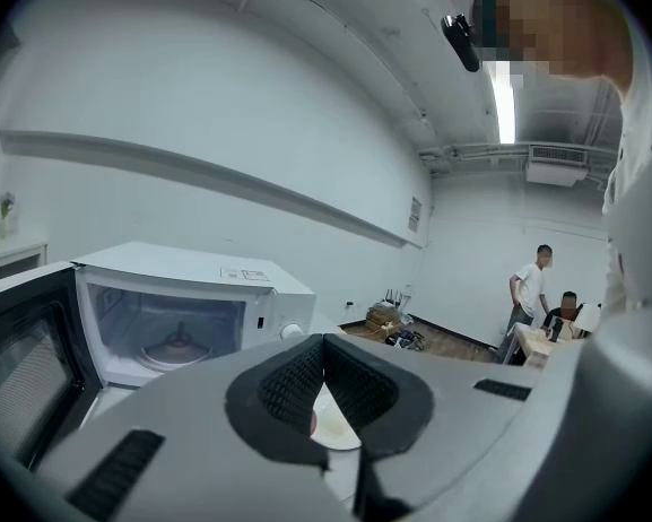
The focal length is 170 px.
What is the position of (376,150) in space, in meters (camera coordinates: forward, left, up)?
(1.781, -0.620, 1.317)

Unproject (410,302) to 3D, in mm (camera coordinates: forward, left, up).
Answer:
(3182, -1685, -832)

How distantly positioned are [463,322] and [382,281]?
169.7 cm

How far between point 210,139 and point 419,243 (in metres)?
3.282

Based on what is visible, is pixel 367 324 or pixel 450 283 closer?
pixel 367 324

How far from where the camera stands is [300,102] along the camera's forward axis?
1107 millimetres

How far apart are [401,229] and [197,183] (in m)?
2.527

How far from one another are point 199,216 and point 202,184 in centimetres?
22.9

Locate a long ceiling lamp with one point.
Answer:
[505, 97]

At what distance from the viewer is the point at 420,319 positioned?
3002 millimetres

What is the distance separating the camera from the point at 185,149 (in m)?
0.752

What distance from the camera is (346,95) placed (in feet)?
4.440

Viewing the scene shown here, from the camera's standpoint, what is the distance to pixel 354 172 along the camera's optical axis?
1.633 m

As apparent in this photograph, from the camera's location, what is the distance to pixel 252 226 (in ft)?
4.196

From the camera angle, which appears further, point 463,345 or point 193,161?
point 463,345

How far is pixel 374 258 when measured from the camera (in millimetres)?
2356

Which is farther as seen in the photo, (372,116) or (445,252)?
(445,252)

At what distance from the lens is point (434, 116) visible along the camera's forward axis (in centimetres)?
174.9
